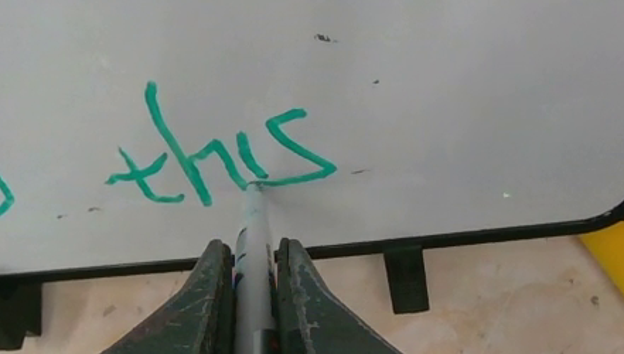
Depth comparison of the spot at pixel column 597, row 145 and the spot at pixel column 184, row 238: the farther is the spot at pixel column 184, row 238.
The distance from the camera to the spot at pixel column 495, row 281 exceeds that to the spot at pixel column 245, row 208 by 4 centimeters.
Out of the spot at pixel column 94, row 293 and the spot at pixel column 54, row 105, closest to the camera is the spot at pixel column 54, row 105.
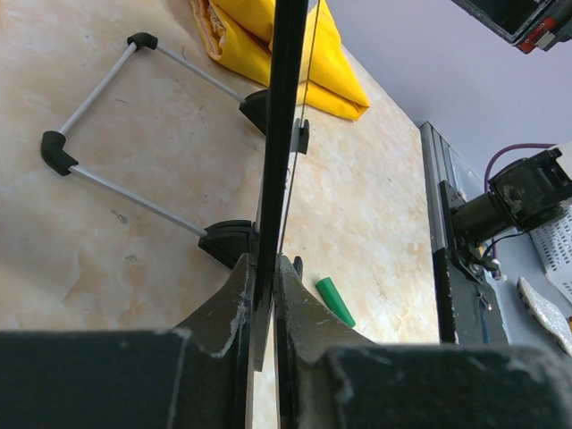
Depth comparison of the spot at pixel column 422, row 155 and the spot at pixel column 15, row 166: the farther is the spot at pixel column 422, row 155.
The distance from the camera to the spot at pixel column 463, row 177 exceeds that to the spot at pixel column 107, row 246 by 59 centimeters.
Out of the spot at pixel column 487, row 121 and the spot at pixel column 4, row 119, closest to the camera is the spot at pixel column 4, row 119.
